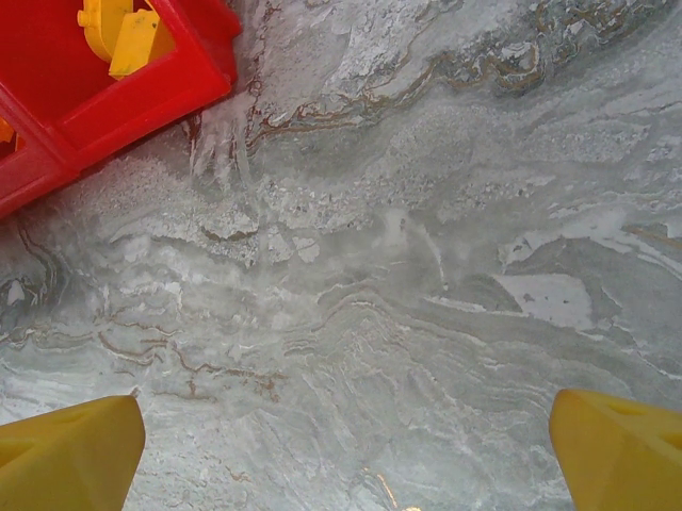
Input: The point at (181, 241) or the point at (47, 375), which one's closer?
Output: Closer: the point at (181, 241)
Input: What distance is the point at (1, 187) from the camera at?
Output: Somewhere near 0.264 m.
Input: Which of the point at (471, 324) and the point at (115, 372) is at the greater distance from the camera?
Output: The point at (115, 372).
Input: Can you tell how far the point at (221, 80) is from the camera?
Output: Estimated at 0.206 m.
Input: How far away does the point at (1, 219) sit from the point where this was shot?
Output: Estimated at 0.336 m.
